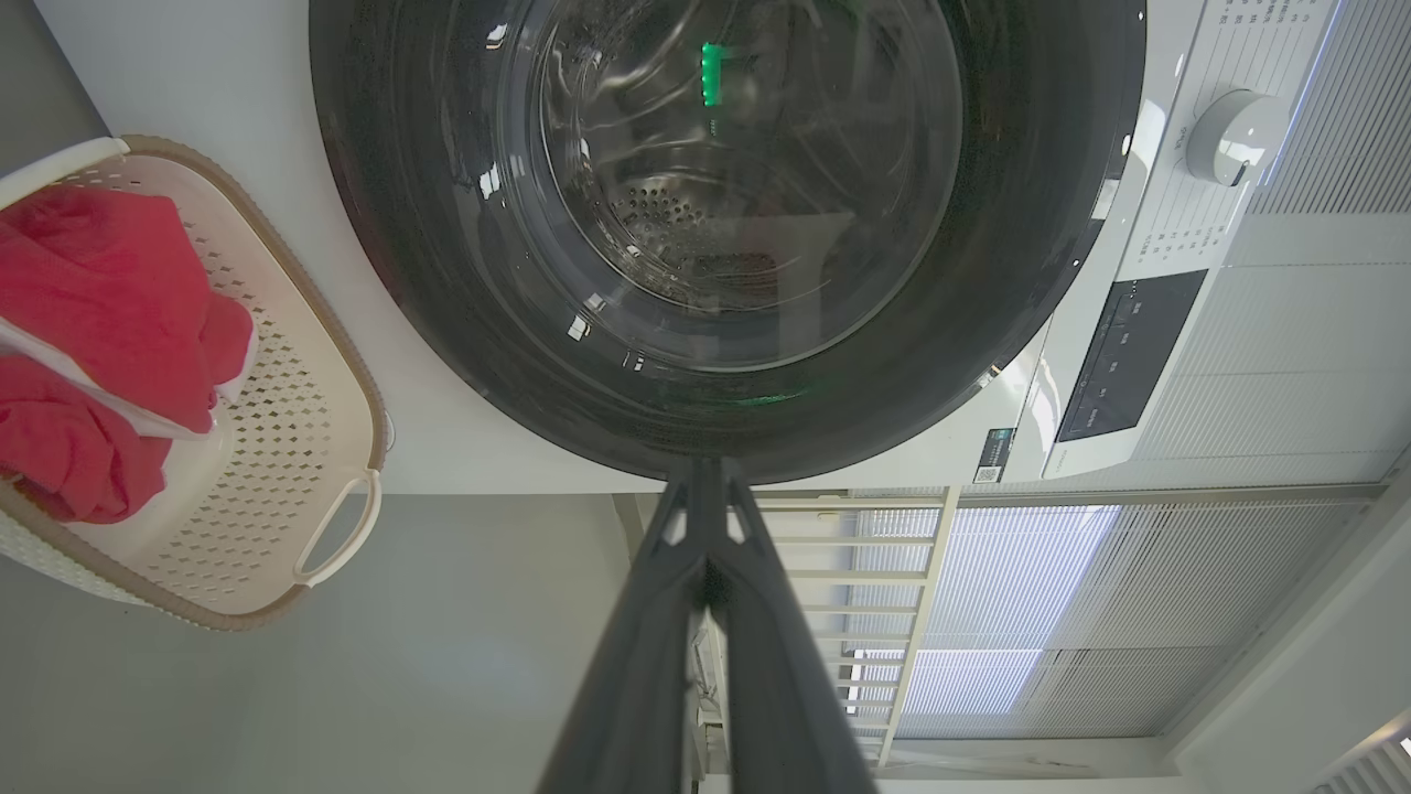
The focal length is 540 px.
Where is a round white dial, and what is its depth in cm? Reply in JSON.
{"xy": [1234, 136], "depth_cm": 32.9}
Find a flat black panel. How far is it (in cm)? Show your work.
Position in the image: (1131, 352)
Opposite edges: (1090, 436), (1161, 276)
Span in pixels = √((1161 − 1090)² + (436 − 276)²) = 175 px
Physical span ≈ 15.2 cm
Depth = focal length × physical span ÷ span in pixels = 540 × 15.2 ÷ 175 = 46.9 cm
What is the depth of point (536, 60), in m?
0.354
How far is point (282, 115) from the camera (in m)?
0.388
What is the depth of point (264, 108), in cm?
38.8
